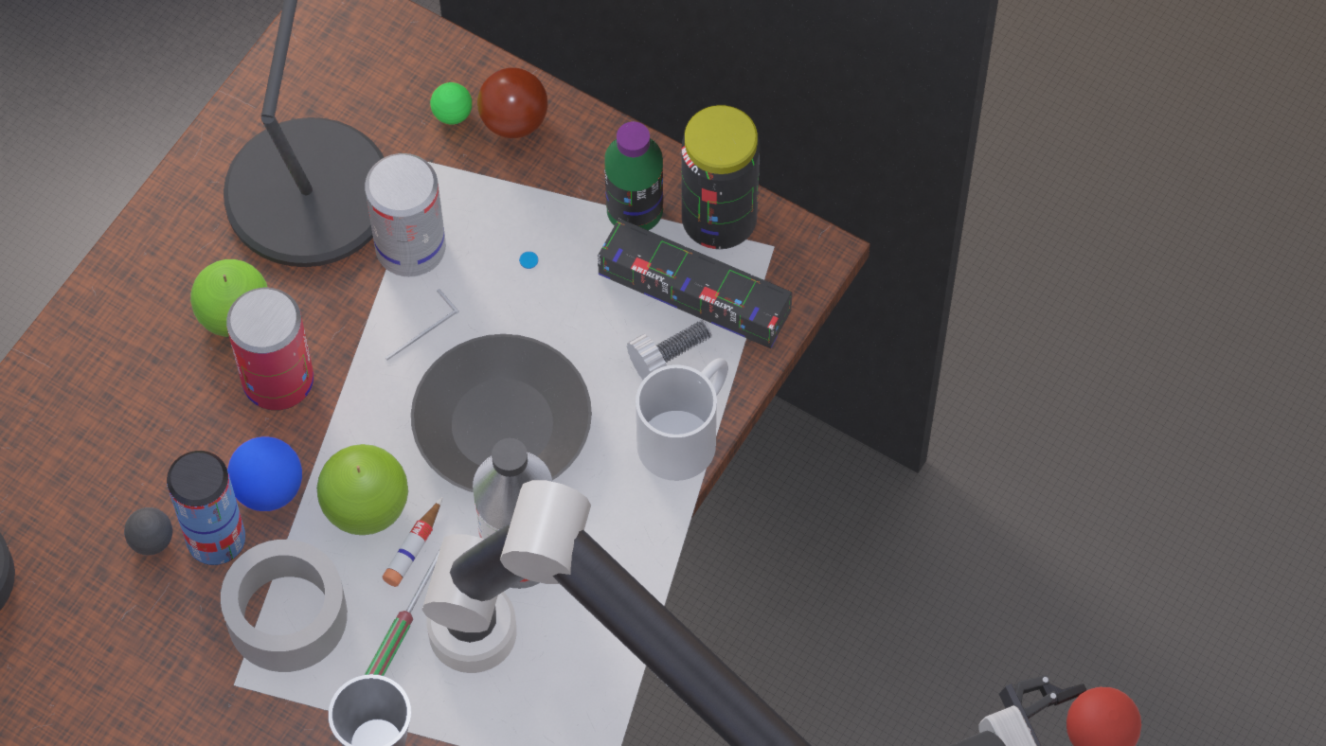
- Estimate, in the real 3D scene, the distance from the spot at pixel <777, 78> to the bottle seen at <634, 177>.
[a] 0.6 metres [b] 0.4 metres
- [b] 0.4 metres
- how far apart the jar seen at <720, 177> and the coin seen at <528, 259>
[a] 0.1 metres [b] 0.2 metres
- [b] 0.2 metres
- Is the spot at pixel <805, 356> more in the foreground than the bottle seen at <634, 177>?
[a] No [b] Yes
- [a] No
